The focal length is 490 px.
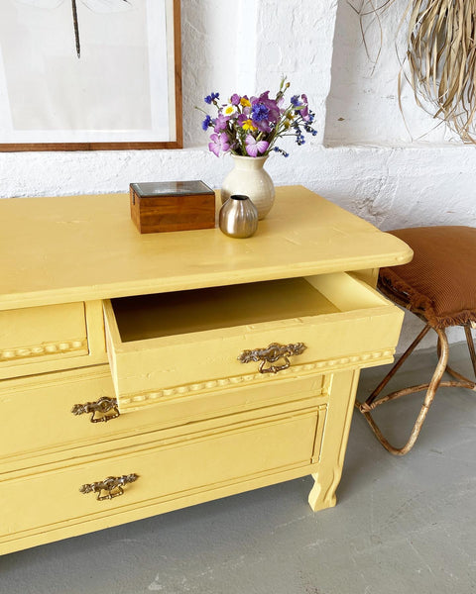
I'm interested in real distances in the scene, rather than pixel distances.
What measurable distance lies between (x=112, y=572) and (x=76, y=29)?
1.51m

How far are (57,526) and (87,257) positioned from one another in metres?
0.69

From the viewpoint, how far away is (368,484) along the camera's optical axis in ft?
5.39

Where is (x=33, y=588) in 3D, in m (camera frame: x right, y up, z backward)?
(-0.53, -0.76, -1.28)

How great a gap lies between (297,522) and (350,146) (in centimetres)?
133

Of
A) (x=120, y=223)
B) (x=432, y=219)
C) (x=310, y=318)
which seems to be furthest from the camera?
(x=432, y=219)

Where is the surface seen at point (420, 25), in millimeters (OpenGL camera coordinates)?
(655, 975, -1758)

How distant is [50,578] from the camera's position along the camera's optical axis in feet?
4.28

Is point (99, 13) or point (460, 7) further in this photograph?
point (460, 7)

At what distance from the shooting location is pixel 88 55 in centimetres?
143

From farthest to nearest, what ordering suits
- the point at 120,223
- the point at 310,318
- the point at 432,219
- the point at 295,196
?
the point at 432,219 > the point at 295,196 > the point at 120,223 > the point at 310,318

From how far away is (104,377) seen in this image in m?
1.11

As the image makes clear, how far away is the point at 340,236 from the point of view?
126cm

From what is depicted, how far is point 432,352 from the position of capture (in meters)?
2.40

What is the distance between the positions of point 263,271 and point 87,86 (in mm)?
860

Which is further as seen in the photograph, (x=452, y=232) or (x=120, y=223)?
(x=452, y=232)

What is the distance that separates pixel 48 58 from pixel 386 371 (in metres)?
1.80

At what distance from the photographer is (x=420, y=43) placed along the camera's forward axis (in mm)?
1791

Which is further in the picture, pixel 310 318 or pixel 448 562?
pixel 448 562

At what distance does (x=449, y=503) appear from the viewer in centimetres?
158

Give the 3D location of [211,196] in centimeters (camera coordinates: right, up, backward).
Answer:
(-7, 25, -124)

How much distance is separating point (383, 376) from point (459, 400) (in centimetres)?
32

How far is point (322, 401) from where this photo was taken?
133 centimetres
